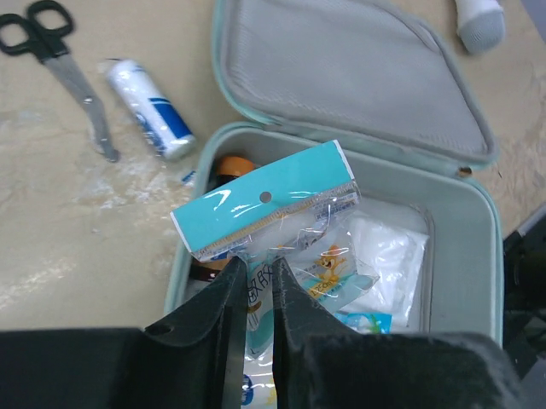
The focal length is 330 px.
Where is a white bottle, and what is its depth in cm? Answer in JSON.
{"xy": [167, 132], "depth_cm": 26.6}
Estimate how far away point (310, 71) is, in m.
0.26
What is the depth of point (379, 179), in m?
0.29
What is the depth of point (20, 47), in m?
0.27
